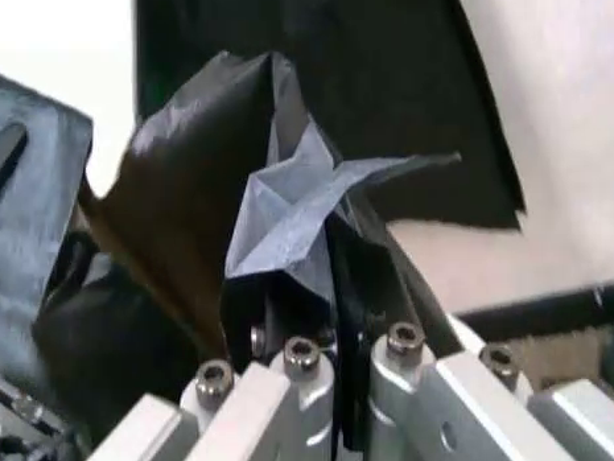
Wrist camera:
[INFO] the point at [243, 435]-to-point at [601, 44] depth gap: 28.4 cm
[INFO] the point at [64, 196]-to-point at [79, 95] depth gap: 31.9 cm
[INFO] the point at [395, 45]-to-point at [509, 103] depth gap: 5.5 cm
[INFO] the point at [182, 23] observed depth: 37.7 cm
